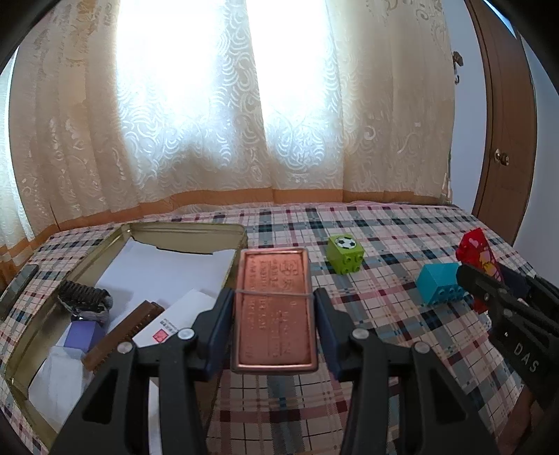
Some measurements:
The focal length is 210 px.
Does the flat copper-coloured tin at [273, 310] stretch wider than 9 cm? Nope.
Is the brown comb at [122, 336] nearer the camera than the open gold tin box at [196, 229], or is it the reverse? The brown comb.
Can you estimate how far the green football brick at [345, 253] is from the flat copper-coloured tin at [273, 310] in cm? 15.0 cm.
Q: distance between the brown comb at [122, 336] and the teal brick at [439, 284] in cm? 30.5 cm.
